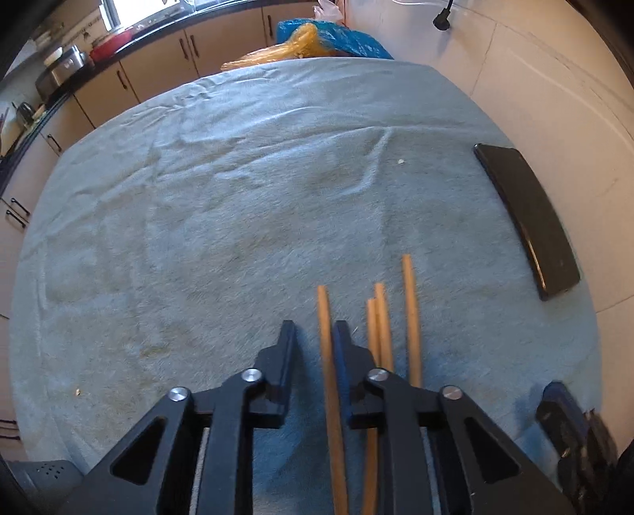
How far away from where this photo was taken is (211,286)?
13.7 cm

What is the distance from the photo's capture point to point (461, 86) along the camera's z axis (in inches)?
12.96

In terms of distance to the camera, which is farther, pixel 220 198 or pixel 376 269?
pixel 220 198

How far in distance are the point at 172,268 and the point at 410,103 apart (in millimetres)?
284

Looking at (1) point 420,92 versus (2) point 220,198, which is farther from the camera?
(1) point 420,92

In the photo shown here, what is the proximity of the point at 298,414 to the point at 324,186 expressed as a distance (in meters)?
0.145

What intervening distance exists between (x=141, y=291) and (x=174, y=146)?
0.146 meters

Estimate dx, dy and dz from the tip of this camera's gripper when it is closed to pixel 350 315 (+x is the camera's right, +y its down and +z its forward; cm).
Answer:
(2.0, -0.8, 0.0)

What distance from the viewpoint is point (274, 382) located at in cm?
7.6

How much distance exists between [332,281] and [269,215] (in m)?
0.060

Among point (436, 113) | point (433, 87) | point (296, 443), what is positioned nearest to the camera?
point (296, 443)

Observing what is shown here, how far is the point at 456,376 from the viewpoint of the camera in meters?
0.115

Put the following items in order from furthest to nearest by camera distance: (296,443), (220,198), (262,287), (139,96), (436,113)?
1. (139,96)
2. (436,113)
3. (220,198)
4. (262,287)
5. (296,443)

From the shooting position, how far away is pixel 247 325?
12.8 centimetres

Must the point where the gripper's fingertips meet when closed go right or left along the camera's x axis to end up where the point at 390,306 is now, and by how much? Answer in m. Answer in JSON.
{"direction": "right", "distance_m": 0.043}

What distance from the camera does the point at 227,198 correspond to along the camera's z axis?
6.35 inches

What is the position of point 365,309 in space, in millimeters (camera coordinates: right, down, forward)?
(28, 25, 132)

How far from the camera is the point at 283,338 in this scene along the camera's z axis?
0.335ft

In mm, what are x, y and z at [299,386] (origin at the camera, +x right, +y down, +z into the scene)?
(-8, 63, 116)

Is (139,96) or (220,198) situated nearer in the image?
(220,198)

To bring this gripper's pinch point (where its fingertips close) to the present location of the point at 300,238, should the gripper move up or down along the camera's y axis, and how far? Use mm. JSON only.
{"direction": "up", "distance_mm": 51}

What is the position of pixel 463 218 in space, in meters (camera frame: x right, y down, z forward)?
(0.111, -0.035, 0.156)

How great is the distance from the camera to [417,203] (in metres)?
0.160

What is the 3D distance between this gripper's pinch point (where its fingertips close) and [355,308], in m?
0.025

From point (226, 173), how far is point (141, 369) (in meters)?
0.155

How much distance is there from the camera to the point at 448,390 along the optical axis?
66 mm

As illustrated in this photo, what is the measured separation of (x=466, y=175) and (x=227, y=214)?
0.199 meters
